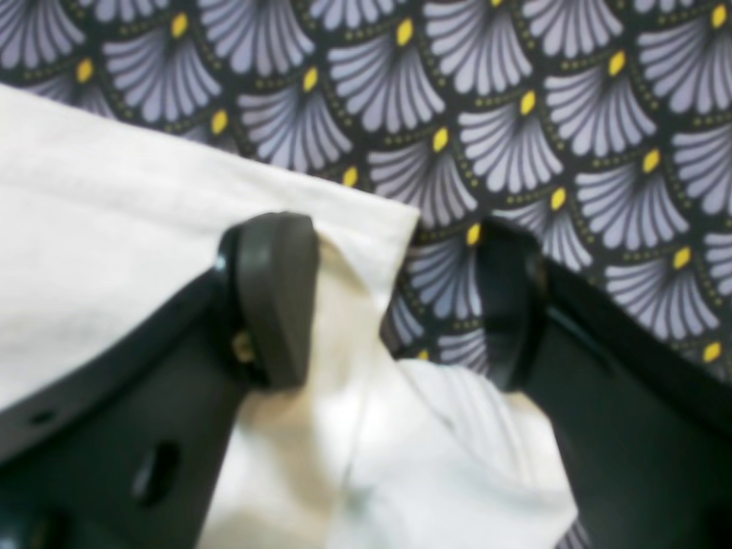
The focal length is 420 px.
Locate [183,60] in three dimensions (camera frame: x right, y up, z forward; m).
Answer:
(-0.046, 0.055, 0.110)

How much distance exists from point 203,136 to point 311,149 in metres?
0.028

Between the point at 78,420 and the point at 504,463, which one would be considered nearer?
the point at 78,420

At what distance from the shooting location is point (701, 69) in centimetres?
10.9

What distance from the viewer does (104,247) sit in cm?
11.6

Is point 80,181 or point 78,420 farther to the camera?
point 80,181

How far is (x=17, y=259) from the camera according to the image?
11.5 centimetres

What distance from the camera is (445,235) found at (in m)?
0.117

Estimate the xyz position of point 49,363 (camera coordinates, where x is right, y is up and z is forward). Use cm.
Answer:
(-8.5, -2.4, 11.8)

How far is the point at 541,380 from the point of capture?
8.3cm

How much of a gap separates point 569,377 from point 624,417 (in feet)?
0.043

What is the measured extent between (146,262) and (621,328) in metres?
0.114

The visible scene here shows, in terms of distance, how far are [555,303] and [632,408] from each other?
23 millimetres

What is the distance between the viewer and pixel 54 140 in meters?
0.112

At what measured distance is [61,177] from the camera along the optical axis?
0.113 meters

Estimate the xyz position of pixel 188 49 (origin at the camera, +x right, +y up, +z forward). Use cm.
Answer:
(-4.5, 5.7, 11.0)

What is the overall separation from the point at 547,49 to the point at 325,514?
142 mm

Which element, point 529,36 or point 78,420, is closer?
point 78,420

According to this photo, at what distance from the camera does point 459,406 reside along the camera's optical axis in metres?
0.115

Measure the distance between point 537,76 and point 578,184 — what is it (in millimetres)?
32

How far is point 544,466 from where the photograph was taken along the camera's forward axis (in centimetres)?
11.1
